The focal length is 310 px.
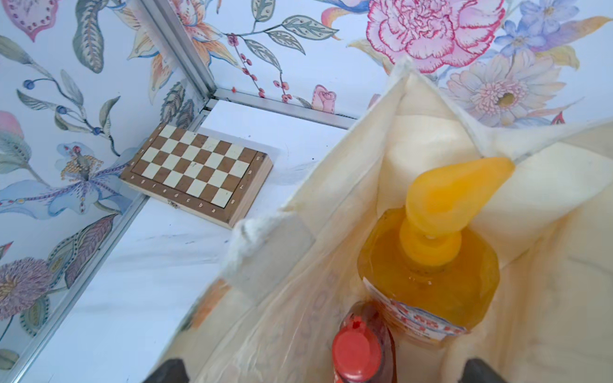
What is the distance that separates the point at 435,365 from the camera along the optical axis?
0.319m

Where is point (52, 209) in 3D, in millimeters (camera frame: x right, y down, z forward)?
(-392, 28, 505)

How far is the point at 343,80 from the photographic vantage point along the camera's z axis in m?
0.499

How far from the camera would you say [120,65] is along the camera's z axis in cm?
53.6

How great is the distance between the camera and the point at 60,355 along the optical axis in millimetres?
450

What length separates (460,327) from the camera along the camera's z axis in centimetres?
17.4

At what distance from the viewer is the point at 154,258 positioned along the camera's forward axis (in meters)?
0.492

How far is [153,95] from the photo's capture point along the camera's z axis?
600mm

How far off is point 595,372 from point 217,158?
0.488 metres

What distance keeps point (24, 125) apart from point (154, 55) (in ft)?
0.739

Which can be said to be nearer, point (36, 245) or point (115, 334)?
point (115, 334)

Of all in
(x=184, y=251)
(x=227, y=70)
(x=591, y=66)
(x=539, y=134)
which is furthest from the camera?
(x=227, y=70)

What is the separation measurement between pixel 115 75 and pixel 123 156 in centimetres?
12.9

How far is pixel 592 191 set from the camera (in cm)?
14.2

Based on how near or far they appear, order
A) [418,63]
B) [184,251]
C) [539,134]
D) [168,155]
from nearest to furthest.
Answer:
1. [539,134]
2. [418,63]
3. [184,251]
4. [168,155]

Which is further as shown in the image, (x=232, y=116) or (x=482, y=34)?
(x=232, y=116)

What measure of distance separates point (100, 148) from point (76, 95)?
0.085m

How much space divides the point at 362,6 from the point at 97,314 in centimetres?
53.8

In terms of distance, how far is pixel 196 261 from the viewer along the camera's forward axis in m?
0.472

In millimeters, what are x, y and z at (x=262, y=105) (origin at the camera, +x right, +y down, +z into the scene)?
(-84, -155, 622)

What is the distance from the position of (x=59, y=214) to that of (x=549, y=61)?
0.705 metres

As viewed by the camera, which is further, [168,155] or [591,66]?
[168,155]

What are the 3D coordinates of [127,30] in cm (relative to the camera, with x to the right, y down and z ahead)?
(-28.9, -24.3, 53.3)
